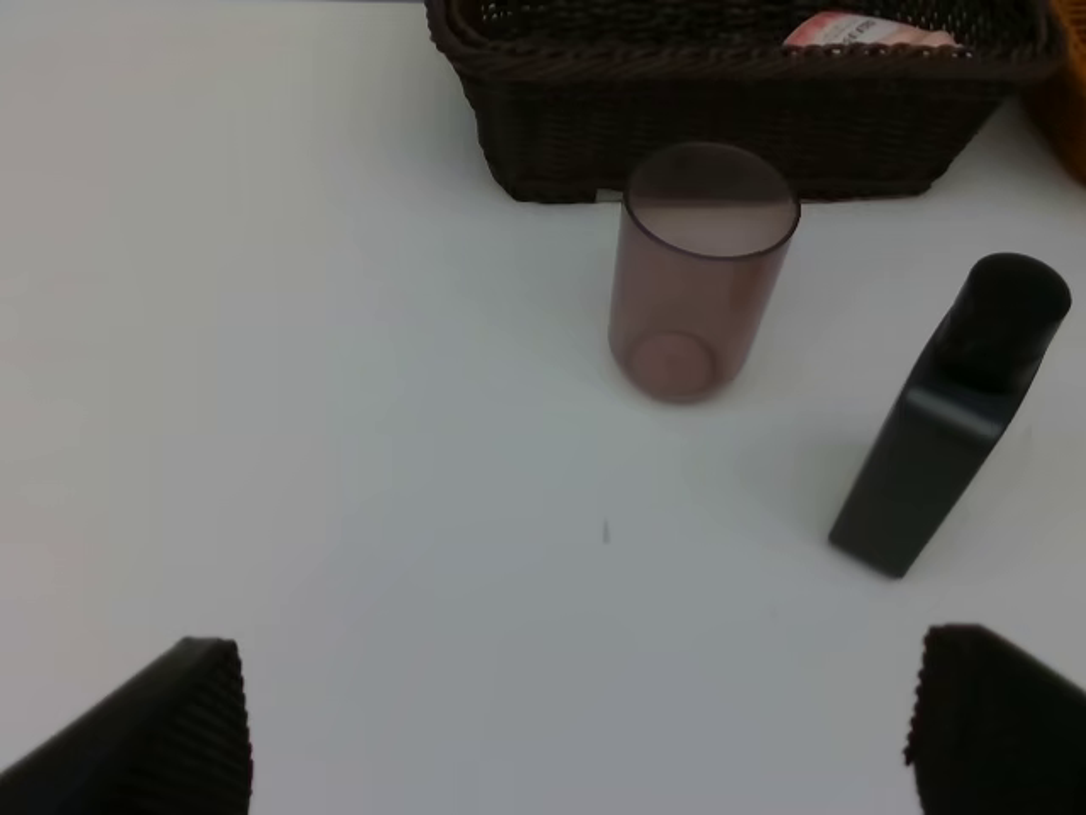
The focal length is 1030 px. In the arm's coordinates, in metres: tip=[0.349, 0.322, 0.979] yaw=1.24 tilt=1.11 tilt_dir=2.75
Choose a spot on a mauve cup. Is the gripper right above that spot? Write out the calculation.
Mauve cup: at (710, 216)
Going straight down, the gripper lands: below the picture
Gap right in the picture ≈ 0.080 m
Gap up in the picture ≈ 0.266 m
Picture right, in the arm's axes = (cos(yaw), sin(yaw)) = (cos(1.24), sin(1.24)) = (0.325, 0.946)
Picture up, in the arm's axes = (-sin(yaw), cos(yaw)) = (-0.946, 0.325)
Move = gap right × picture right + gap up × picture up = 0.080 × (0.325, 0.946) + 0.266 × (-0.946, 0.325) = (-0.226, 0.162) m
New position = tip + move = (0.349, 0.322) + (-0.226, 0.162) = (0.123, 0.484) m
Length of the move = √((-0.226)² + 0.162²) = 0.278 m
Lined up (within 0.02 m)? 0.278 ≥ 0.02, so no
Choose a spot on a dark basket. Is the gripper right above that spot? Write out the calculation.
Dark basket: at (579, 85)
Going straight down, the gripper lands: below the picture
Gap right in the picture ≈ 0.029 m
Gap up in the picture ≈ 0.344 m
Picture right, in the arm's axes = (cos(yaw), sin(yaw)) = (cos(1.24), sin(1.24)) = (0.325, 0.946)
Picture up, in the arm's axes = (-sin(yaw), cos(yaw)) = (-0.946, 0.325)
Move = gap right × picture right + gap up × picture up = 0.029 × (0.325, 0.946) + 0.344 × (-0.946, 0.325) = (-0.316, 0.139) m
New position = tip + move = (0.349, 0.322) + (-0.316, 0.139) = (0.033, 0.461) m
Length of the move = √((-0.316)² + 0.139²) = 0.345 m
Lined up (within 0.02 m)? 0.345 ≥ 0.02, so no
